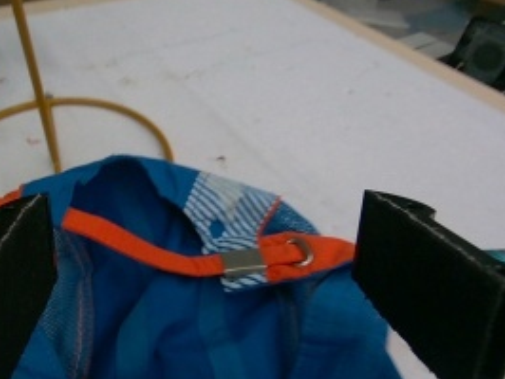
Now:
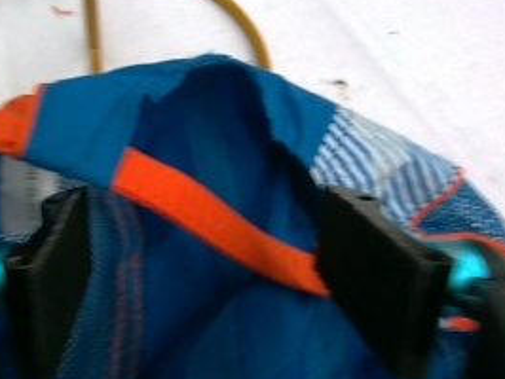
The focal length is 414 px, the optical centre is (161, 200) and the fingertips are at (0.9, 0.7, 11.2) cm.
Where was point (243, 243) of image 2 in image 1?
[147, 254]
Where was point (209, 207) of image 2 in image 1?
[124, 237]
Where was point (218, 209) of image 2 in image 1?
[130, 238]
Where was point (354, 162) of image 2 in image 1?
[209, 201]
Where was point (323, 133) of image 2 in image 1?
[190, 188]
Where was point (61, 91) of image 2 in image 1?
[34, 186]
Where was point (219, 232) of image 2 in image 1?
[134, 252]
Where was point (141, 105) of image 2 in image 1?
[74, 187]
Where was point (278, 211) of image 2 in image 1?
[175, 239]
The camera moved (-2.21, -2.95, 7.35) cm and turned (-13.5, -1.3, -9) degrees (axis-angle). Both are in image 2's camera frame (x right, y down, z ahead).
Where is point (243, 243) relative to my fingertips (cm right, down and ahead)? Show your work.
In image 1: (147, 254)
Lens distortion: small
Corrected for the turn = (147, 254) rotated by (13.5, 1.3, 9) degrees = (156, 154)
Parallax in y = 154 - 243 = -89 px
Pixels from centre = 154 - 200 = -46 px
Depth = (focal length * move down - pixels from centre * move ahead) / parallax = (414 * (-2.95) - (-46) * 7.35) / (-89) = (-1221.3 - (-338.1)) / (-89) = -883.2 / (-89) = 9.9 cm
Right of the camera = (x - centre x) * depth / focal length = (243 - 161) * 9.9 / 414 = 2.0 cm
Down from the camera = (y - centre y) * depth / focal length = (243 - 200) * 9.9 / 414 = 1.0 cm
From the fingertips = (right, down, depth) - fingertips = (2.0, 1.0, 9.9) - (0.9, 0.7, 11.2) = (1.1, 0.3, -1.3) cm
Between the fingers? yes
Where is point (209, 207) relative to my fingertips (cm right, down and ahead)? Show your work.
In image 1: (124, 237)
Lens distortion: small
Corrected for the turn = (124, 237) rotated by (13.5, 1.3, 9) degrees = (136, 134)
Parallax in x = 136 - 209 = -73 px
Pixels from centre = 136 - 161 = -25 px
Depth = (focal length * move right - pixels from centre * move ahead) / parallax = (414 * (-2.21) - (-25) * 7.35) / (-73) = (-914.94 - (-183.75)) / (-73) = -731.19 / (-73) = 10.0 cm
Right of the camera = (x - centre x) * depth / focal length = (209 - 161) * 10.0 / 414 = 1.2 cm
Down from the camera = (y - centre y) * depth / focal length = (207 - 200) * 10.0 / 414 = 0.2 cm
From the fingertips = (right, down, depth) - fingertips = (1.2, 0.2, 10.0) - (0.9, 0.7, 11.2) = (0.3, -0.5, -1.2) cm
Between the fingers? yes
